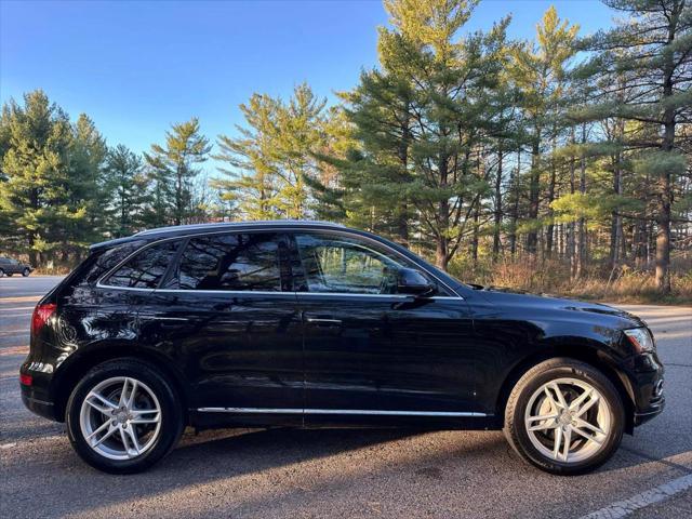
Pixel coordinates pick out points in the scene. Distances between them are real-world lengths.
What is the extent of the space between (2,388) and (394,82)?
62.7 ft

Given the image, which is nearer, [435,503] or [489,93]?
[435,503]

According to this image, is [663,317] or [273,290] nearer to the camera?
[273,290]

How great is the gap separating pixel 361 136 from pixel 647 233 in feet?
80.1

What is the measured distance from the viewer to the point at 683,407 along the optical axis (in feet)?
14.1

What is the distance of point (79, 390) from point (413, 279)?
2496mm

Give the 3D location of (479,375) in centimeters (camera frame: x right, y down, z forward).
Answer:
(94, 82, 304)

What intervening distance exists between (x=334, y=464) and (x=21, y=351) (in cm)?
591

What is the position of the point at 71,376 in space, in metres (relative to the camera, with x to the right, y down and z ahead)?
(-2.00, 0.86, 3.15)

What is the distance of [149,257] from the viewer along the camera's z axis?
3279mm

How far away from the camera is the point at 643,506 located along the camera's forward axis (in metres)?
2.58

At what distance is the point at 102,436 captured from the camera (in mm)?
3090

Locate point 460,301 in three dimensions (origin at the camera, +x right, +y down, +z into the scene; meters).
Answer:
(0.82, 0.30, 3.08)

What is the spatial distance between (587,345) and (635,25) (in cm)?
1792

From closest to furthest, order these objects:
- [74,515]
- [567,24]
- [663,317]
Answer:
[74,515], [663,317], [567,24]

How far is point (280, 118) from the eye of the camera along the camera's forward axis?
113 ft

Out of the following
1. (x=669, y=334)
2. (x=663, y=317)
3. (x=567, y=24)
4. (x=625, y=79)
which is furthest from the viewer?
(x=567, y=24)

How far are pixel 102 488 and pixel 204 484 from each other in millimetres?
664

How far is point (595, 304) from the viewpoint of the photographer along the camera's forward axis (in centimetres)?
345

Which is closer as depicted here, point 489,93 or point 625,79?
point 625,79

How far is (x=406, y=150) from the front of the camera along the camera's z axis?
71.3 ft

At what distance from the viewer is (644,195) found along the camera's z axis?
16.6 meters

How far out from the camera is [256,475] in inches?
118
